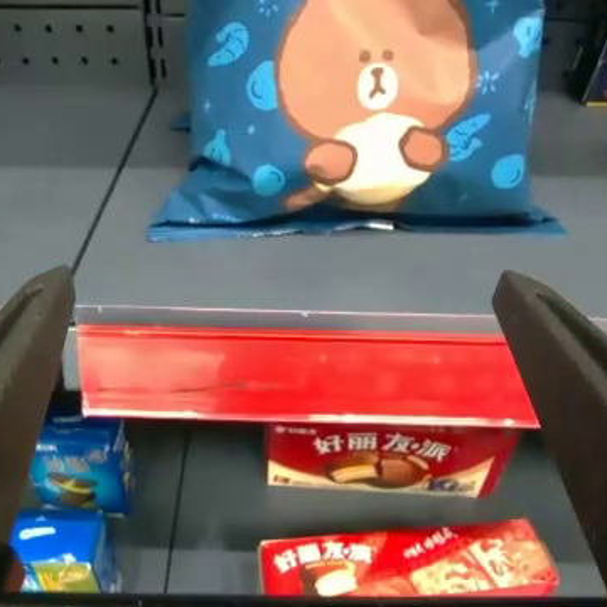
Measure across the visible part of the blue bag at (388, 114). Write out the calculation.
Actual size ≈ 17.2 cm
Opposite edges: (191, 120), (533, 111)
Size in pixels = √((533 − 191)² + (120 − 111)²) = 342 px
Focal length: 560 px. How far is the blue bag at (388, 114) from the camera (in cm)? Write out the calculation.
Depth = focal length × actual size ÷ size in pixels = 560 × 17.2 ÷ 342 = 28.2 cm
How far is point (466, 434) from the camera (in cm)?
55.5
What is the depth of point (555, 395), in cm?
10.0
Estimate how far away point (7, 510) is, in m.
0.088
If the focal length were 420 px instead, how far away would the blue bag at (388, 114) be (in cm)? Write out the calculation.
Depth = focal length × actual size ÷ size in pixels = 420 × 17.2 ÷ 342 = 21.1 cm
